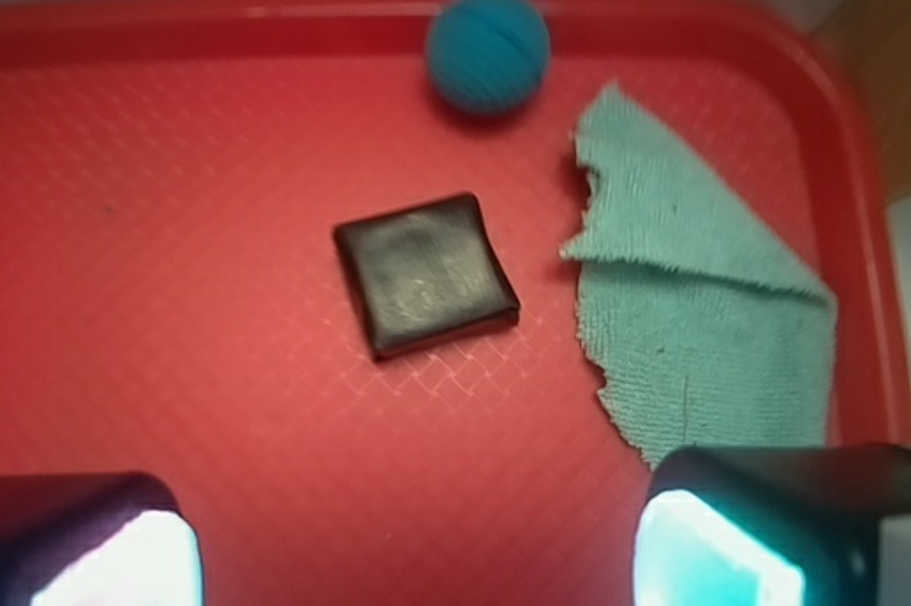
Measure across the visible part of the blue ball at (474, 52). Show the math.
Actual size ≈ 4.2 cm
Endpoints: (427, 52), (550, 52)
Size in pixels = 550 - 427 = 123 px
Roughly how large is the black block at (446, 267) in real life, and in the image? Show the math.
Actual size ≈ 4.5 cm
Endpoints: (358, 293), (494, 254)
Size in pixels = sqrt((494 - 358)^2 + (293 - 254)^2) = 141 px
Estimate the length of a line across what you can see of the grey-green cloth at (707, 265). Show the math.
Actual size ≈ 7.5 cm
Endpoints: (579, 283), (795, 254)
Size in pixels = sqrt((795 - 579)^2 + (283 - 254)^2) = 218 px
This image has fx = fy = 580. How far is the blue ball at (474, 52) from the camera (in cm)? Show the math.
Distance from the camera = focal length * actual size / size in pixels = 580 * 4.2 / 123 = 19.8 cm
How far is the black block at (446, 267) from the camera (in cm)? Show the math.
Distance from the camera = focal length * actual size / size in pixels = 580 * 4.5 / 141 = 18.5 cm
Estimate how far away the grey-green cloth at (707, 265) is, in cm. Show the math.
Distance from the camera = focal length * actual size / size in pixels = 580 * 7.5 / 218 = 20.0 cm
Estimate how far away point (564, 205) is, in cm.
20.7
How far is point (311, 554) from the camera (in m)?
0.184
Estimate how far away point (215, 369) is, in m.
0.196
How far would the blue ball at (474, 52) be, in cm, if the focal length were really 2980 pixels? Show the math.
Distance from the camera = focal length * actual size / size in pixels = 2980 * 4.2 / 123 = 101.8 cm
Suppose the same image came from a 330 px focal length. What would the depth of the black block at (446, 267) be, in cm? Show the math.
Distance from the camera = focal length * actual size / size in pixels = 330 * 4.5 / 141 = 10.5 cm
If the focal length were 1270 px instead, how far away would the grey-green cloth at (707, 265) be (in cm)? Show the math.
Distance from the camera = focal length * actual size / size in pixels = 1270 * 7.5 / 218 = 43.7 cm
